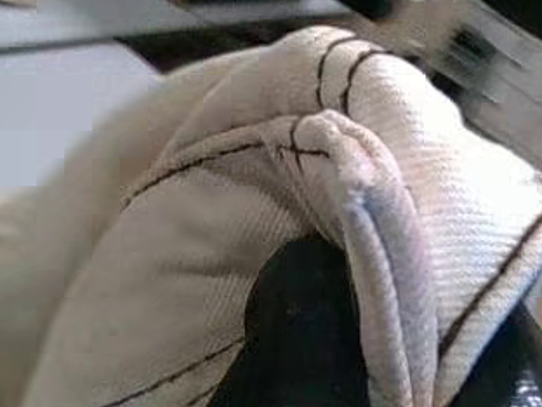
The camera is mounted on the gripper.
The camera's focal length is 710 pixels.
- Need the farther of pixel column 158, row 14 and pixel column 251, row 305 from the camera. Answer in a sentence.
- That's pixel column 158, row 14.
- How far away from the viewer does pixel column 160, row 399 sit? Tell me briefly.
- Looks like 0.105 meters.
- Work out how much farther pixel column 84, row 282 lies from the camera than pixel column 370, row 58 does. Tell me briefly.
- Estimated 0.032 meters.
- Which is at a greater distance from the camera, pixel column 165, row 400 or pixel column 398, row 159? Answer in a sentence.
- Pixel column 165, row 400 is further away.
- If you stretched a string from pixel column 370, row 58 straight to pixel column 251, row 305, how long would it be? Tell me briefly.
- Somewhere around 0.033 meters.
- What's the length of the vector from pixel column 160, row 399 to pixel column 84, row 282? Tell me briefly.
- approx 0.025 meters
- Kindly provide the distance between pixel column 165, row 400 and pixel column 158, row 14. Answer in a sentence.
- It comes to 0.738 meters.
